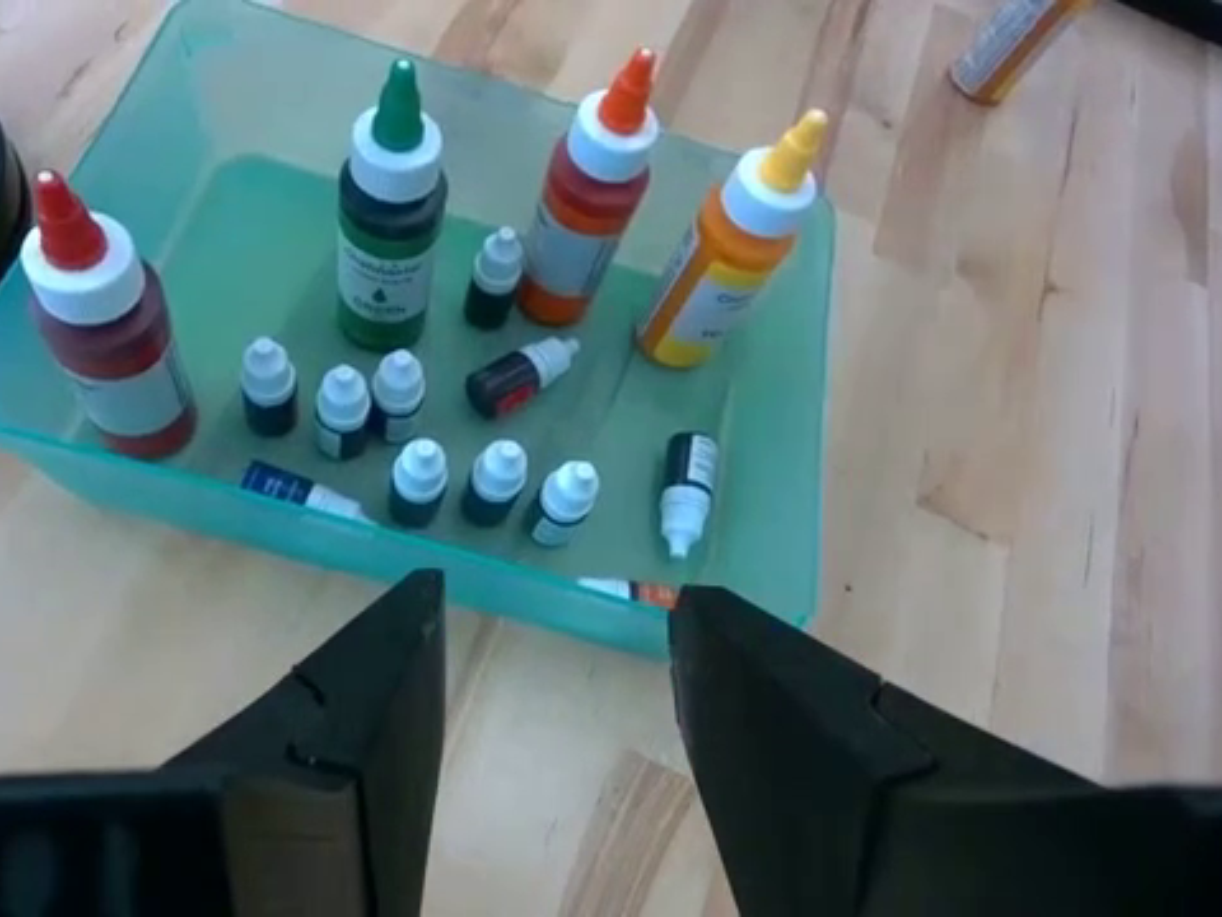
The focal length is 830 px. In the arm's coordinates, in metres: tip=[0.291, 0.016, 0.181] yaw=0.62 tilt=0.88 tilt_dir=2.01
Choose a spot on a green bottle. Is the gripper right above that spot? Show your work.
Green bottle: at (393, 182)
Spot straight below the gripper: (413, 793)
Offset right in the picture ≈ -0.025 m
Offset up in the picture ≈ 0.156 m
Picture right, in the arm's axes = (cos(yaw), sin(yaw)) = (cos(0.62), sin(0.62)) = (0.814, 0.581)
Picture up, in the arm's axes = (-sin(yaw), cos(yaw)) = (-0.581, 0.814)
Move = offset right · picture right + offset up · picture up = -0.025 · (0.814, 0.581) + 0.156 · (-0.581, 0.814) = (-0.111, 0.112) m
Goal = tip + move = (0.291, 0.016) + (-0.111, 0.112) = (0.180, 0.128) m
Distance to move = √((-0.111)² + 0.112²) = 0.158 m
Lined up (within 0.02 m)? 0.158 ≥ 0.02, so no
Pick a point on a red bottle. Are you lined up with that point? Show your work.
Red bottle: at (98, 291)
Spot straight below the gripper: (413, 793)
Offset right in the picture ≈ -0.097 m
Offset up in the picture ≈ 0.104 m
Picture right, in the arm's axes = (cos(yaw), sin(yaw)) = (cos(0.62), sin(0.62)) = (0.814, 0.581)
Picture up, in the arm's axes = (-sin(yaw), cos(yaw)) = (-0.581, 0.814)
Move = offset right · picture right + offset up · picture up = -0.097 · (0.814, 0.581) + 0.104 · (-0.581, 0.814) = (-0.139, 0.028) m
Goal = tip + move = (0.291, 0.016) + (-0.139, 0.028) = (0.152, 0.044) m
Distance to move = √((-0.139)² + 0.028²) = 0.142 m
Lined up (within 0.02 m)? 0.142 ≥ 0.02, so no
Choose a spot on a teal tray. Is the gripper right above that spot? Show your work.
Teal tray: at (217, 151)
Spot straight below the gripper: (413, 793)
Offset right in the picture ≈ -0.096 m
Offset up in the picture ≈ 0.246 m
Picture right, in the arm's axes = (cos(yaw), sin(yaw)) = (cos(0.62), sin(0.62)) = (0.814, 0.581)
Picture up, in the arm's axes = (-sin(yaw), cos(yaw)) = (-0.581, 0.814)
Move = offset right · picture right + offset up · picture up = -0.096 · (0.814, 0.581) + 0.246 · (-0.581, 0.814) = (-0.221, 0.144) m
Goal = tip + move = (0.291, 0.016) + (-0.221, 0.144) = (0.070, 0.160) m
Distance to move = √((-0.221)² + 0.144²) = 0.264 m
Lined up (within 0.02 m)? 0.264 ≥ 0.02, so no
